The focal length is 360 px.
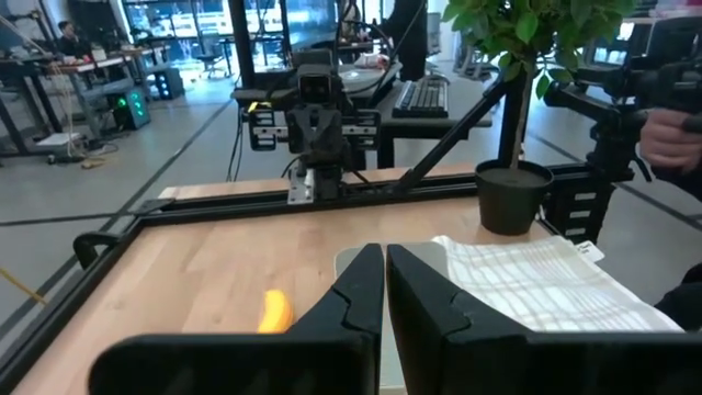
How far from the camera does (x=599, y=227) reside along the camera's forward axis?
77.5cm

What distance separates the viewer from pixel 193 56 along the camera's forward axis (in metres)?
4.689

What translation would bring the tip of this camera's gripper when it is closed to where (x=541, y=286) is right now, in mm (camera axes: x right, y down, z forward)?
(230, 91, 344)

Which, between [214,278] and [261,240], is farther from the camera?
[261,240]

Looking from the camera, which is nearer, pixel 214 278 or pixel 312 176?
pixel 214 278

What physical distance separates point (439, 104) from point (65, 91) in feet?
12.587

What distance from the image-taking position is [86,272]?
0.526 m

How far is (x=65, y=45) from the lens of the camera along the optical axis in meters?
3.421

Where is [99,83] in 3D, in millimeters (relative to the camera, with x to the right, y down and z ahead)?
(-2733, -1261, 3774)

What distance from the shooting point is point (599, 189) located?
738 millimetres

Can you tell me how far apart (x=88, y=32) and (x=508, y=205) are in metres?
4.592

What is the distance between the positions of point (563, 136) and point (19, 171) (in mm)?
4811

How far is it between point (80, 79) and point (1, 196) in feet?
4.768

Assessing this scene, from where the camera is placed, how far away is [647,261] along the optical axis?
167.1 centimetres

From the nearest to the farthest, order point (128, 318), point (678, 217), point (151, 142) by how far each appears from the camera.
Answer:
point (128, 318) < point (678, 217) < point (151, 142)

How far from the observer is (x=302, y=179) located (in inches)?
29.92

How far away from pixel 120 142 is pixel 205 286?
3973mm

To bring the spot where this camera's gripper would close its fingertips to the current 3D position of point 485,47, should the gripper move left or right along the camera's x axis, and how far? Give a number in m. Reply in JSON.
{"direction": "right", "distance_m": 0.171}

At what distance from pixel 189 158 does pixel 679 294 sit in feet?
10.720

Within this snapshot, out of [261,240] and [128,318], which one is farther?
[261,240]

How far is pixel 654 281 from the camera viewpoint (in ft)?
5.089

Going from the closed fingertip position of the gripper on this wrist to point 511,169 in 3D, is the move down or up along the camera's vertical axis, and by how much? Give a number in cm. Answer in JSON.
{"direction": "up", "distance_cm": 7.3}

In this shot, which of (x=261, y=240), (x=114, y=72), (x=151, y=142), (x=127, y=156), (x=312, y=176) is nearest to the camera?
(x=261, y=240)

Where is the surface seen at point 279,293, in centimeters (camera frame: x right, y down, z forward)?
(-9.5, 11.7, 45.2)

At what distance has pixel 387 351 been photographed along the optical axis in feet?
1.290

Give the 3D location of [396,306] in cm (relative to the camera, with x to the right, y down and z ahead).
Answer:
(1.1, 2.7, 9.0)

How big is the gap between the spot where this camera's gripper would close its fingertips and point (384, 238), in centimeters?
48.9
